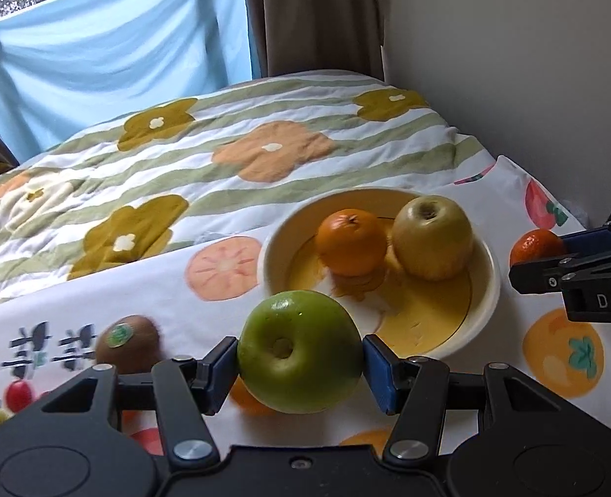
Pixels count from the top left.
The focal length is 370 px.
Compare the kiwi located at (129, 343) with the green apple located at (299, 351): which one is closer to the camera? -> The green apple.
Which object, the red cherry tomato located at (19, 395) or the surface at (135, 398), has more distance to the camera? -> The red cherry tomato located at (19, 395).
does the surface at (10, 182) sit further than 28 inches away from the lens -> Yes.
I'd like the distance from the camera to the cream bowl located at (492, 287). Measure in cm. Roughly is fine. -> Roughly 26 centimetres.
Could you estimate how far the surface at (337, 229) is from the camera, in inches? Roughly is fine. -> Roughly 12 inches.
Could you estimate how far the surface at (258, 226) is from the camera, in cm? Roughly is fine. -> Roughly 66 centimetres.
